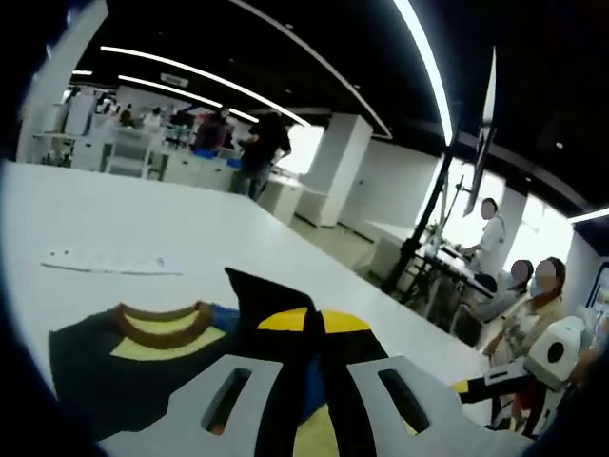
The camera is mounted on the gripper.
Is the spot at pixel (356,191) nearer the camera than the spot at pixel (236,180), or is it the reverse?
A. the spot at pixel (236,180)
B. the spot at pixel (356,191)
A
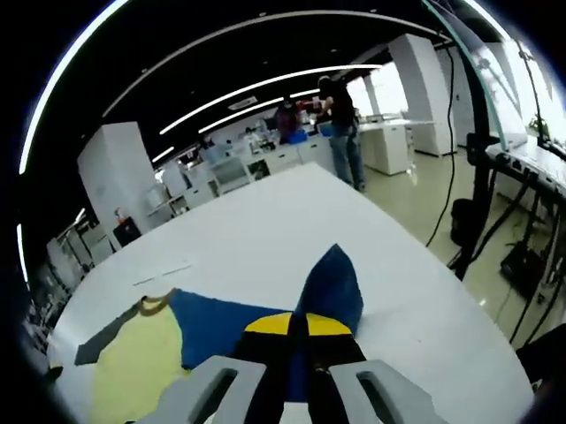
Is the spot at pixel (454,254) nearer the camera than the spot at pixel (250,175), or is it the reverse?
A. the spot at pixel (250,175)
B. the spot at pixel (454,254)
B
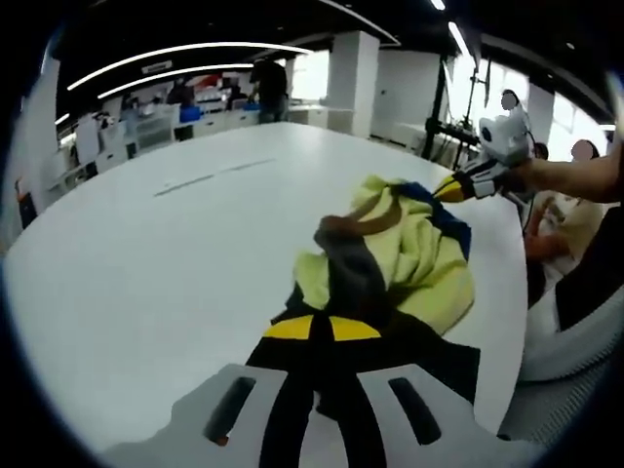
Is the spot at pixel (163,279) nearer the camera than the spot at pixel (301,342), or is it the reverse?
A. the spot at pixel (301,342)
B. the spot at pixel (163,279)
A
